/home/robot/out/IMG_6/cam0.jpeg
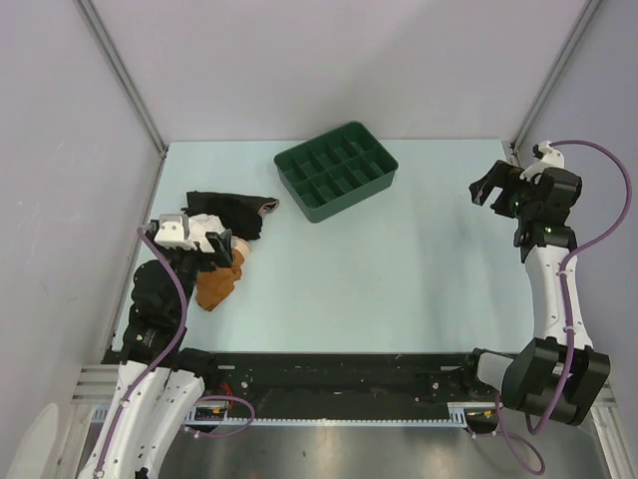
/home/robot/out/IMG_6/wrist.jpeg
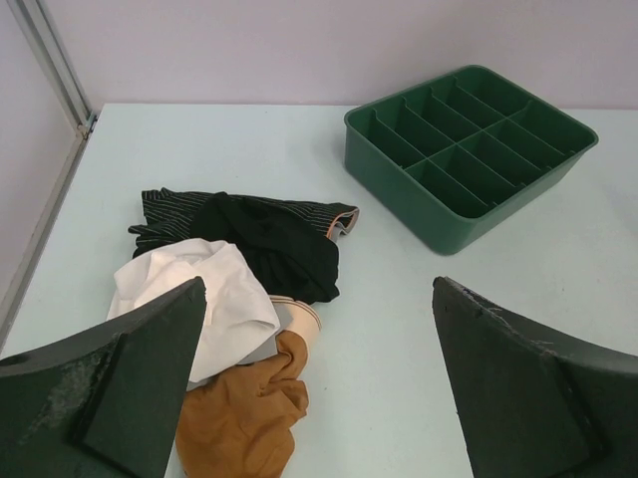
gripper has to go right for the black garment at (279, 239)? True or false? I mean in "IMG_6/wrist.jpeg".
false
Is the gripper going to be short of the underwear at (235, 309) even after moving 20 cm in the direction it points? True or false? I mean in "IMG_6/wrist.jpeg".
false
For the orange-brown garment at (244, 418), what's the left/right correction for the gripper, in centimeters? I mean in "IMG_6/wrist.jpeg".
Should be 6.4 cm left.
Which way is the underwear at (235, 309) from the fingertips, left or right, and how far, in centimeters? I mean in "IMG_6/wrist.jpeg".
Around 7.6 cm left.
